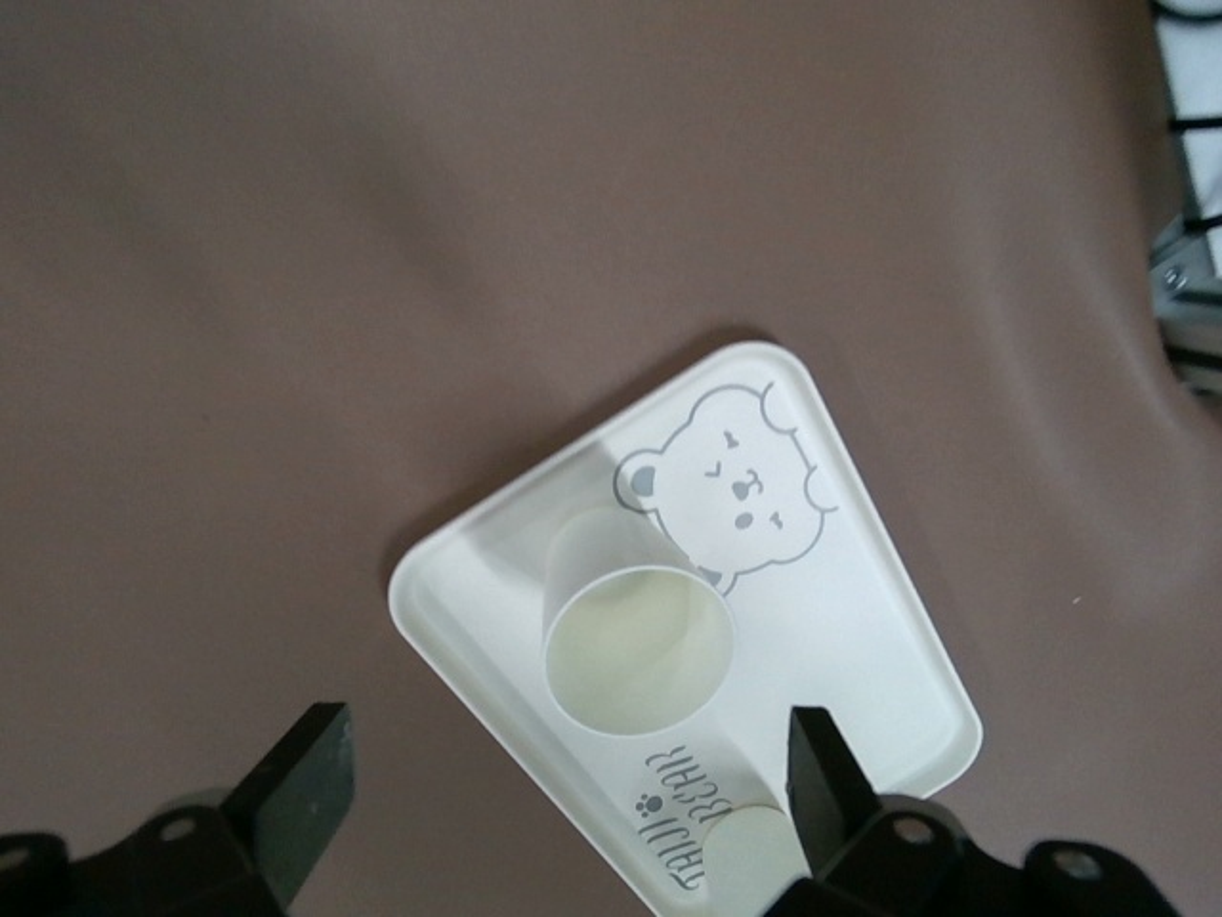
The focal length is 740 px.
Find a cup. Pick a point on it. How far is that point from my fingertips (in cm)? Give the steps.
Where the fingertips would meet: at (570, 746), depth: about 16.4 cm
Cup: at (604, 616), depth: about 35.6 cm
Ahead = object depth - fingertip depth = 35.6 - 16.4 = 19.2 cm
Right of the fingertips: about 0.4 cm
Down from the fingertips: about 0.9 cm
Distance = sqrt(ahead^2 + right^2 + down^2) = sqrt(19.2^2 + 0.4^2 + 0.9^2) = 19.2 cm
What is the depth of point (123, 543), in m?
0.314
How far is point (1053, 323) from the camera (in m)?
0.363
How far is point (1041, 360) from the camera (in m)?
0.369
